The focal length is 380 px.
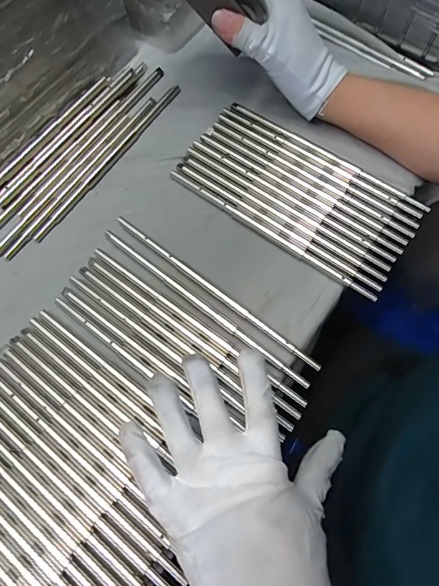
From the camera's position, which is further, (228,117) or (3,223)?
(228,117)

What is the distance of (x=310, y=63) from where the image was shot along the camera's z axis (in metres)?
0.324

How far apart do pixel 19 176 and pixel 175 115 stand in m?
0.164

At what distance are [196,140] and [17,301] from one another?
0.221m

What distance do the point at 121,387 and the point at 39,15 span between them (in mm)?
314

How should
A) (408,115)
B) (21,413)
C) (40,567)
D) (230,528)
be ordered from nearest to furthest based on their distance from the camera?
(230,528)
(40,567)
(21,413)
(408,115)

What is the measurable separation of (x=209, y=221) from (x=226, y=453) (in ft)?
0.651

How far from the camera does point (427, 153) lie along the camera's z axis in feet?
1.090

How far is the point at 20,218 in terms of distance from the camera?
0.343 m

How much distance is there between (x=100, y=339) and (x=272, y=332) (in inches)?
5.41

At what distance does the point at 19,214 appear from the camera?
1.130 feet

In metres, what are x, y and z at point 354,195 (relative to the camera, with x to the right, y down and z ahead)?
(0.122, -0.088, 0.339)

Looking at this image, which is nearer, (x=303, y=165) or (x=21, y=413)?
(x=21, y=413)

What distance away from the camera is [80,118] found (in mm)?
376

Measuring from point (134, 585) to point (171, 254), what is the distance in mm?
236

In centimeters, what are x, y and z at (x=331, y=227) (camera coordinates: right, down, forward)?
(9.8, -5.7, 32.9)

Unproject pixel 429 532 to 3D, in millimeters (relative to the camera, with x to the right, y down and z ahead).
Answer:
(106, 121, 190)

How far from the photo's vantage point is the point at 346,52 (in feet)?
1.317

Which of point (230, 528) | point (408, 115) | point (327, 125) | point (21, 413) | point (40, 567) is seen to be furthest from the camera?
point (327, 125)

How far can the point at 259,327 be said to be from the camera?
30.1 centimetres

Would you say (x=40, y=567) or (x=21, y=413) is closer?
(x=40, y=567)

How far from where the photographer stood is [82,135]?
1.218ft

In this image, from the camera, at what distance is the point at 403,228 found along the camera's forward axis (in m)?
0.326
